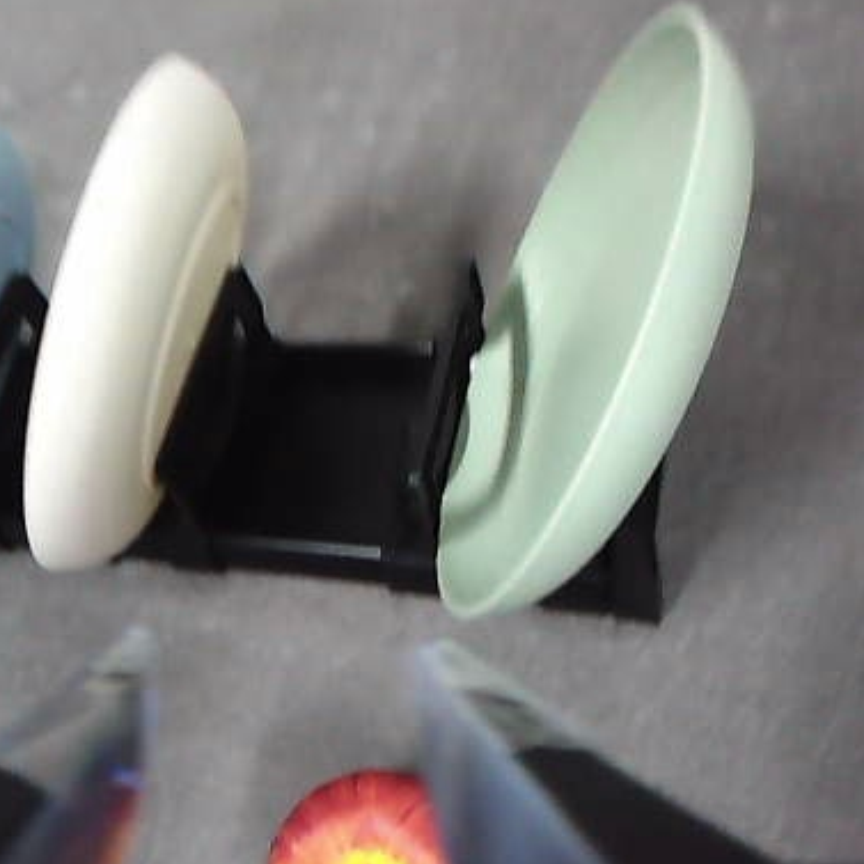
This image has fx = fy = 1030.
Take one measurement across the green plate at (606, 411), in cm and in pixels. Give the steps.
True size: about 16.7 cm
Edge pixels: (464, 615), (730, 56)
Apparent size = sqrt((730 - 464)^2 + (615 - 56)^2) = 619 px
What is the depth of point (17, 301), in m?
0.479
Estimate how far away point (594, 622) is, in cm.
37.9
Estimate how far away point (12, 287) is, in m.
0.475
